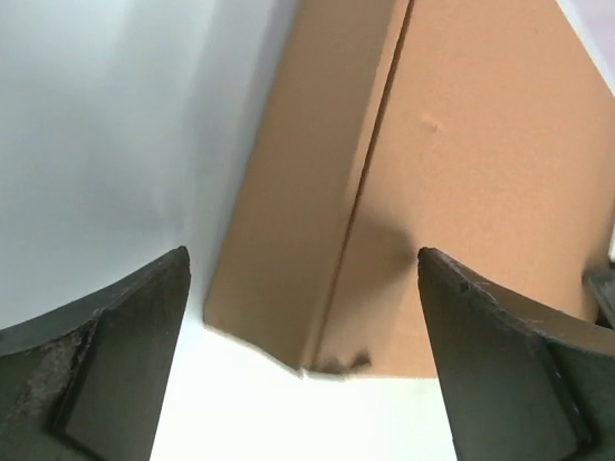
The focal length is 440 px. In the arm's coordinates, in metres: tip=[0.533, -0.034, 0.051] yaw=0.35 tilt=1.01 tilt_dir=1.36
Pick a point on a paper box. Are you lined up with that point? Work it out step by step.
Paper box: at (481, 137)
Spot straight below the gripper: (300, 259)
Offset right in the picture ~ 0.061 m
Offset up in the picture ~ 0.043 m
Picture right, in the arm's axes = (cos(yaw), sin(yaw)) = (cos(0.35), sin(0.35)) = (0.939, 0.343)
Picture up, in the arm's axes = (-sin(yaw), cos(yaw)) = (-0.343, 0.939)
Move = offset right * picture right + offset up * picture up = 0.061 * (0.939, 0.343) + 0.043 * (-0.343, 0.939) = (0.043, 0.061) m
Goal = tip + move = (0.533, -0.034) + (0.043, 0.061) = (0.576, 0.027) m
Length of the move = sqrt(0.043**2 + 0.061**2) = 0.075 m
Lined up (within 0.02 m)? 0.075 >= 0.02, so no
